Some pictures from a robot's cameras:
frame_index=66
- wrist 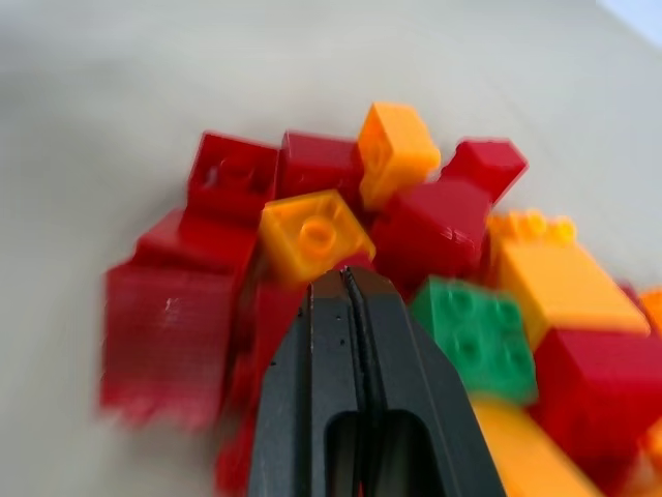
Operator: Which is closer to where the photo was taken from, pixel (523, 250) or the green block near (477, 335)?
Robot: green block near (477, 335)
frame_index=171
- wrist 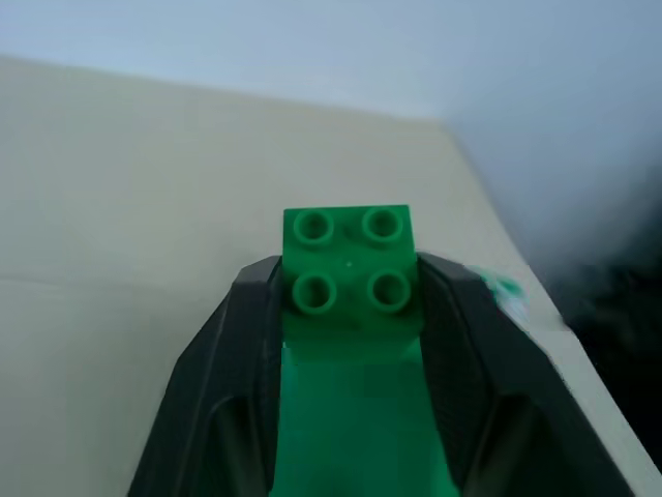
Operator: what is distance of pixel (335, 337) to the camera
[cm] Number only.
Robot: 8.9
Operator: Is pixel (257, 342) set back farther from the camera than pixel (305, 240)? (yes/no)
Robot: No.
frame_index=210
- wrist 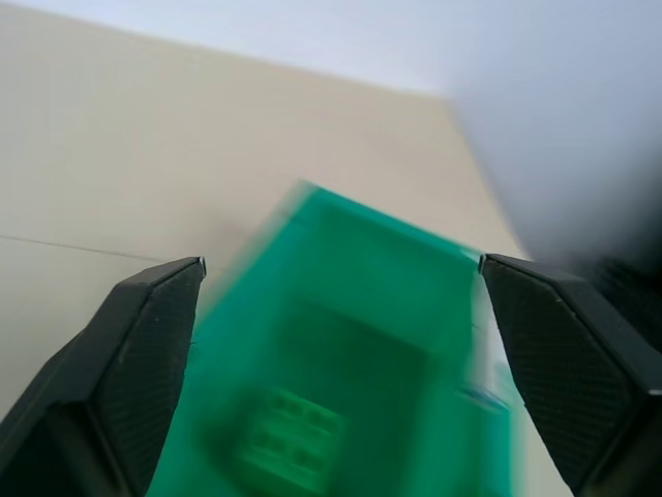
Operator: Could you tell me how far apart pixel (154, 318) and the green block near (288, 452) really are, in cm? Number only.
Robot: 13.3
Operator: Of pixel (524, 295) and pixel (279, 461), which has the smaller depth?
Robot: pixel (524, 295)
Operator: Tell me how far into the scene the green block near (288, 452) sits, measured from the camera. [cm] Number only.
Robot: 17.9
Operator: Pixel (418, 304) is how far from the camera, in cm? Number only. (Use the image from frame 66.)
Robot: 12.7
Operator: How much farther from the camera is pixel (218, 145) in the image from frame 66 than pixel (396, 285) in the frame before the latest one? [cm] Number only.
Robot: 6.6
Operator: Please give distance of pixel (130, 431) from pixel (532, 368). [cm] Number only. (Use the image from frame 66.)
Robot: 11.6
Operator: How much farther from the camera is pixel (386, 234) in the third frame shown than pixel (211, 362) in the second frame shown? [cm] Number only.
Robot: 17.9
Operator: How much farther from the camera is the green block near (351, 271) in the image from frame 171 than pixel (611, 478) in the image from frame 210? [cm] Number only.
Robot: 2.7
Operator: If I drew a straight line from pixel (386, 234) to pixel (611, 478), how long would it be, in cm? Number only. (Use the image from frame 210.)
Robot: 18.4
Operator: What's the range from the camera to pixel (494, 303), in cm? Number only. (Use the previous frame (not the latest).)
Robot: 6.9
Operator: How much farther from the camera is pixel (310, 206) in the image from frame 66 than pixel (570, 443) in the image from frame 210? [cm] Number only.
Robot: 6.8
